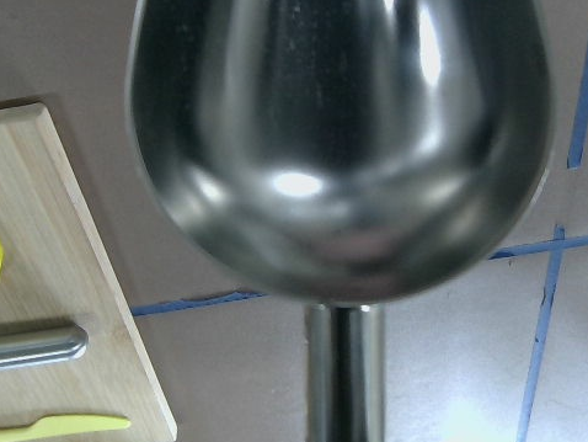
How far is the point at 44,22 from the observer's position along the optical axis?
1.004 feet

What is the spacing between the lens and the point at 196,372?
1.613 ft

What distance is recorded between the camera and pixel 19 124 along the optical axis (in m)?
0.324

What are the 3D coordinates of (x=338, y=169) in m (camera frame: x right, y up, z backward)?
(0.009, 0.010, -0.112)

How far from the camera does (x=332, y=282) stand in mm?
111

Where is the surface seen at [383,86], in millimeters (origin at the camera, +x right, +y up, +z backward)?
(18, 27, -114)

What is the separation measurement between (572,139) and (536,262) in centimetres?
11.1

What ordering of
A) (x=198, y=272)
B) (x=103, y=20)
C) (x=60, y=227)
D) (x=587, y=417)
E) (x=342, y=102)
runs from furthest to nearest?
1. (x=587, y=417)
2. (x=198, y=272)
3. (x=60, y=227)
4. (x=103, y=20)
5. (x=342, y=102)

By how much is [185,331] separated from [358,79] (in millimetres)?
380

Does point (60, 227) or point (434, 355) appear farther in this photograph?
point (434, 355)

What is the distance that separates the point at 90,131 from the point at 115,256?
0.331ft

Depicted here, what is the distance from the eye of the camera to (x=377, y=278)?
113 millimetres

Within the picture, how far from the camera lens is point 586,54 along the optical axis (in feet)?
1.164

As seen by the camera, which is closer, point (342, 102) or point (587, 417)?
point (342, 102)

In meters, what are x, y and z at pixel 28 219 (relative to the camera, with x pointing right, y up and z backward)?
(-0.169, 0.001, -0.363)

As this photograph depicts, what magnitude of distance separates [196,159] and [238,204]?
0.013 meters

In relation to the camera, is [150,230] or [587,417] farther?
[587,417]

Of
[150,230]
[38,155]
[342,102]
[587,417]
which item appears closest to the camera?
[342,102]

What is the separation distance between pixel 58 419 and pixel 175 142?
17.22 inches

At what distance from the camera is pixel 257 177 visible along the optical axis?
0.113 meters

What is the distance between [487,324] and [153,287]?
0.283 meters

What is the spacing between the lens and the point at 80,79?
327 millimetres

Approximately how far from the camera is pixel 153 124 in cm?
12.0
